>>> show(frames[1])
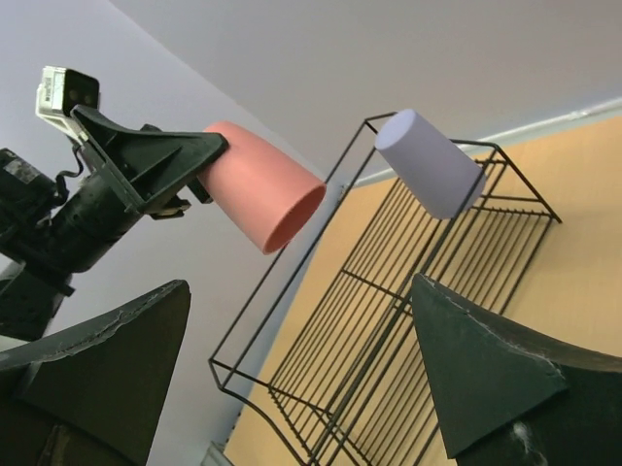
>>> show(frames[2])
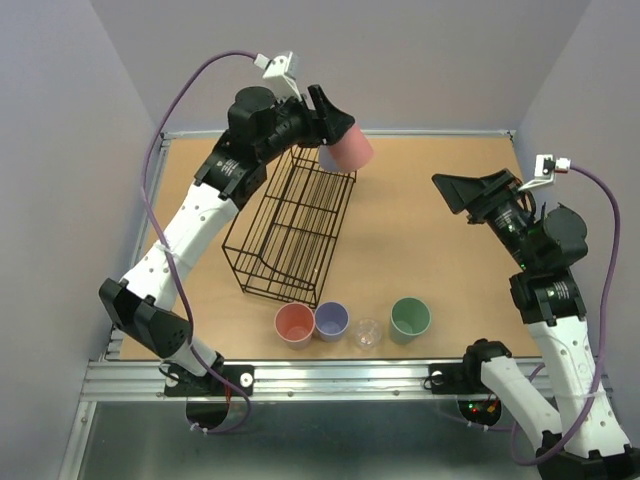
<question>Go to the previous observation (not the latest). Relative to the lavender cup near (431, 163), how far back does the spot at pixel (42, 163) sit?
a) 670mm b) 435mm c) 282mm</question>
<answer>c)</answer>
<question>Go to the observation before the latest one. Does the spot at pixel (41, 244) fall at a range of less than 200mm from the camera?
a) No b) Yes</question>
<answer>a)</answer>
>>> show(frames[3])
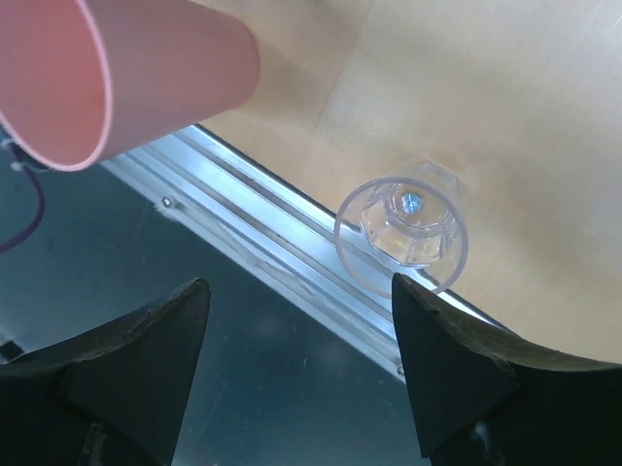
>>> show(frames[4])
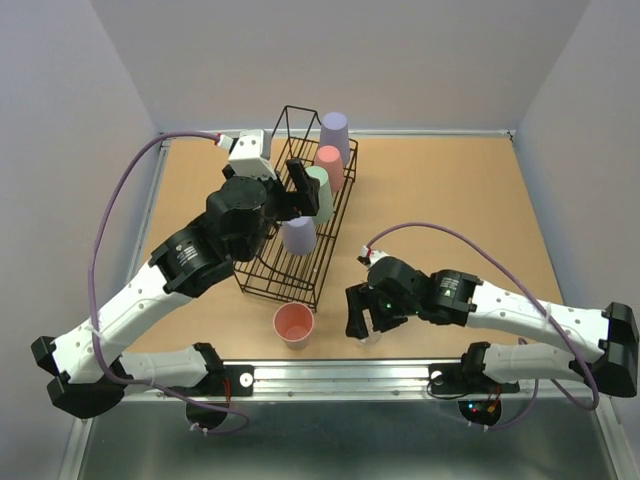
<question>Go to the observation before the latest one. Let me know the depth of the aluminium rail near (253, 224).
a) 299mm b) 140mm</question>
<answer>a)</answer>
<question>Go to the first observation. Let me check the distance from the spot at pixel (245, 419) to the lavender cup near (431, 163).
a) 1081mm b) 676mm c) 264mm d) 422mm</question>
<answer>b)</answer>
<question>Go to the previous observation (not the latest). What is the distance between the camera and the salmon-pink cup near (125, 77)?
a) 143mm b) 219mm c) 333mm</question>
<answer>a)</answer>
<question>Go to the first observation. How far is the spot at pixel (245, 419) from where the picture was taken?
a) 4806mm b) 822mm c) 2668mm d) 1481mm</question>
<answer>b)</answer>
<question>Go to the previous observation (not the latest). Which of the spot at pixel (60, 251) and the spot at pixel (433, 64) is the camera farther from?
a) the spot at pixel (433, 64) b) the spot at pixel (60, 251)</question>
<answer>b)</answer>
